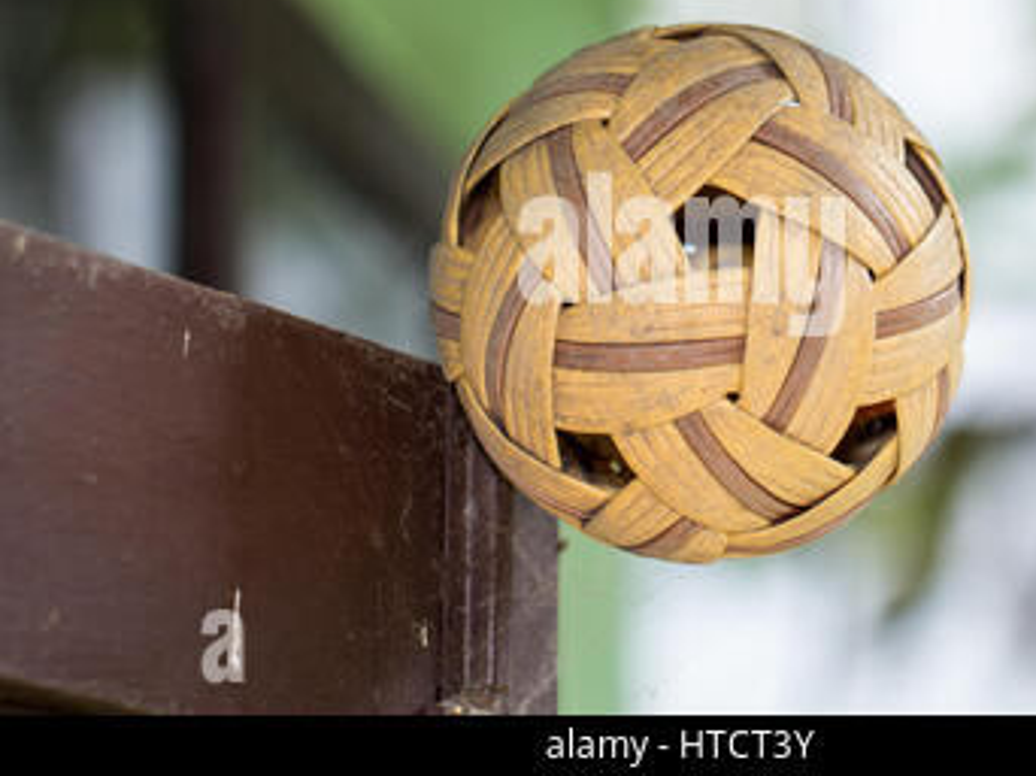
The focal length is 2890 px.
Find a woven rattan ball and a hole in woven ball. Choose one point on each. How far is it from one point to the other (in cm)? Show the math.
Woven rattan ball: at (704, 292), depth ≈ 70.0 cm
Hole in woven ball: at (716, 228), depth ≈ 71.8 cm
Difference in the image plane ≈ 1.6 cm
Depth difference = 71.8 − 70.0 = 1.8 cm
Distance = √(difference in the image plane² + depth difference²) = √(1.6² + 1.8²) = 2.4 cm
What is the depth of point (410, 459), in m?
0.798
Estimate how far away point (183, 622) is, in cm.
70.4
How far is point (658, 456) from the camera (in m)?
0.715
